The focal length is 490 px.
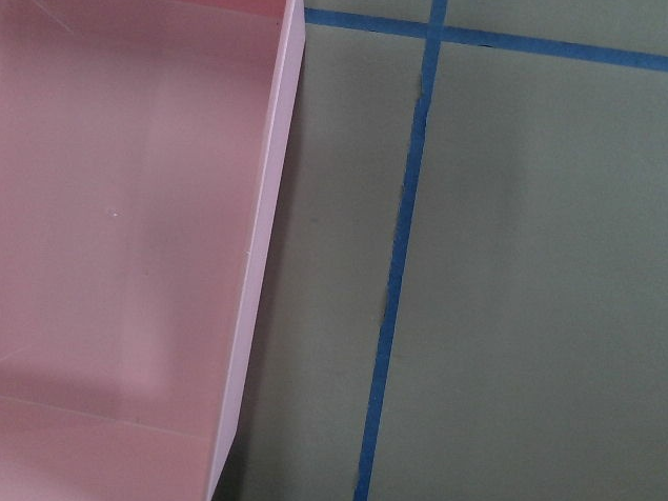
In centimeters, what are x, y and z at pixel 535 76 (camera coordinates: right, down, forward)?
(13.8, -11.9, 33.2)

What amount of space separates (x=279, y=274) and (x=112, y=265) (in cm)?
12.1

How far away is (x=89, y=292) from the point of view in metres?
0.354

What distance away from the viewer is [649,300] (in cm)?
33.9

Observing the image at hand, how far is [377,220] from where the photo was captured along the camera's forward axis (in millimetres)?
344

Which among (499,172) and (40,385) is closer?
(499,172)

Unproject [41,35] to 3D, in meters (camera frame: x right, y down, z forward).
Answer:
(-0.207, -0.152, 0.343)

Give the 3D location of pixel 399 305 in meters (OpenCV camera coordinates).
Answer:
(0.047, 0.039, 0.347)

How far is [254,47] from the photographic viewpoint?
13.28 inches

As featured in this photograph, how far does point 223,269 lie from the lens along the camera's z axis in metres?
0.349

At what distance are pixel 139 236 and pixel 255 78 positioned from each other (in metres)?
0.139

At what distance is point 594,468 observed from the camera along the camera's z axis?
1.144 feet

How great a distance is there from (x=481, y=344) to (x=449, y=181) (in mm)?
118

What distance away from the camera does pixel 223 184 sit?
34.5 cm

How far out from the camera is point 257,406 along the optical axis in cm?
35.7

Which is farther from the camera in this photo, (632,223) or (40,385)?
(40,385)

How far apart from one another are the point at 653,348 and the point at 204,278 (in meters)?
0.323

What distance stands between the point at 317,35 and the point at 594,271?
0.833 feet

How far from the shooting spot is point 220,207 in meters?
0.346

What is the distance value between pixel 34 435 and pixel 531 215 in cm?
37.6
